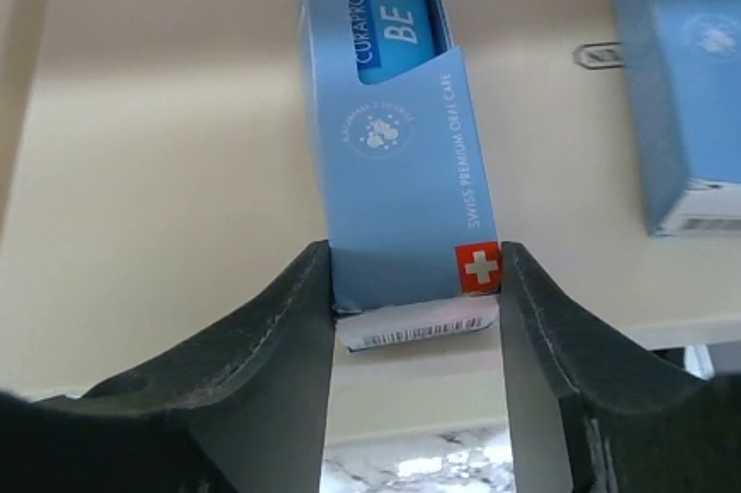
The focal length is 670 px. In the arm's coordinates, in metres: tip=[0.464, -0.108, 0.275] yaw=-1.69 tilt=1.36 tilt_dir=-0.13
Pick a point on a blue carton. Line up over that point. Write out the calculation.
Blue carton: pixel (738, 158)
Where the gripper would land: (419, 258)
Error right in the picture ~ 0.074 m
Error up in the picture ~ 0.022 m
Picture right, in the arm's axes = (cos(yaw), sin(yaw)) = (cos(-1.69), sin(-1.69)) = (-0.119, -0.993)
Picture up, in the arm's axes = (-sin(yaw), cos(yaw)) = (0.993, -0.119)
Move = error right * picture right + error up * picture up = 0.074 * (-0.119, -0.993) + 0.022 * (0.993, -0.119) = (0.013, -0.076) m
Goal = tip + move = (0.464, -0.108) + (0.013, -0.076) = (0.477, -0.184) m
Distance to move = sqrt(0.013**2 + (-0.076)**2) = 0.077 m
Already lined up (within 0.02 m)? 0.077 >= 0.02, so no
